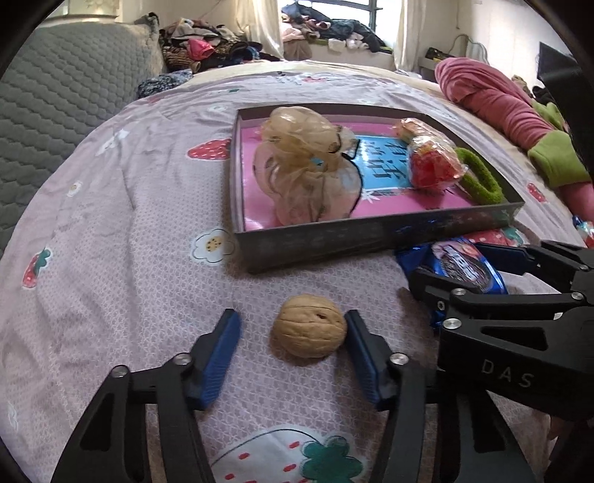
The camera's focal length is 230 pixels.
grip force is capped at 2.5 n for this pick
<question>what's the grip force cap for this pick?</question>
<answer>2.5 n</answer>
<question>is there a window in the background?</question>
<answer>yes, there is</answer>
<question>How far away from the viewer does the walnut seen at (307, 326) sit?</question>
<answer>9.9 cm</answer>
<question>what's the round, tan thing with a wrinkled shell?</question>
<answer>a walnut</answer>
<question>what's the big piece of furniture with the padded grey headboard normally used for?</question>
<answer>sleeping on</answer>
